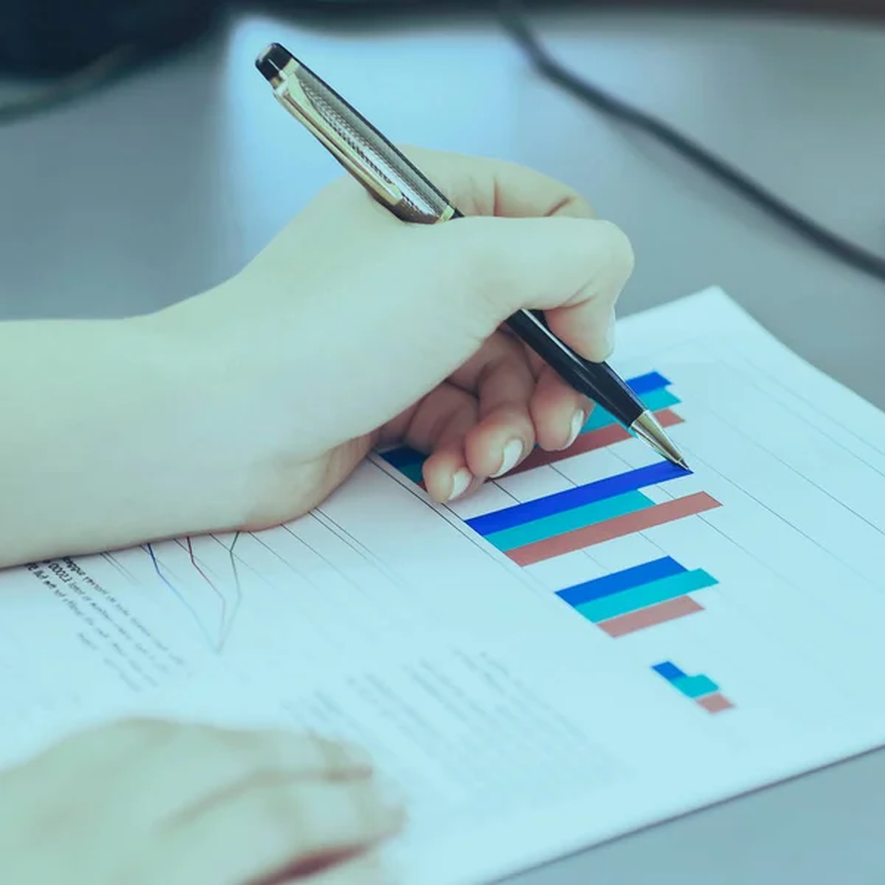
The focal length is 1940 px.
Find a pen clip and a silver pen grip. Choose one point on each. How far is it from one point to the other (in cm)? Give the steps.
Pen clip: pixel (335, 140), depth ≈ 42.3 cm
Silver pen grip: pixel (375, 152), depth ≈ 43.0 cm
Gap in the image plane ≈ 0.9 cm
Depth gap = 43.0 - 42.3 = 0.7 cm
Straight-line distance = √(gap in the image plane² + depth gap²) = √(0.9² + 0.7²) = 1.1 cm
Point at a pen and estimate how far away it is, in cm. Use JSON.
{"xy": [438, 208], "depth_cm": 43.8}
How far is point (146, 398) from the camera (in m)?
0.43
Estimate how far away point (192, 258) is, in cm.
55.8
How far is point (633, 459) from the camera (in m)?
0.46
